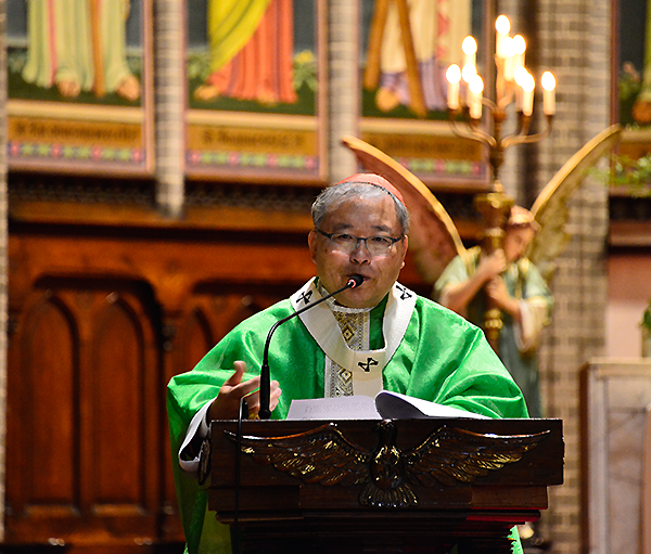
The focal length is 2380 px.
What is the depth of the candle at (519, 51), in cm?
1312.1
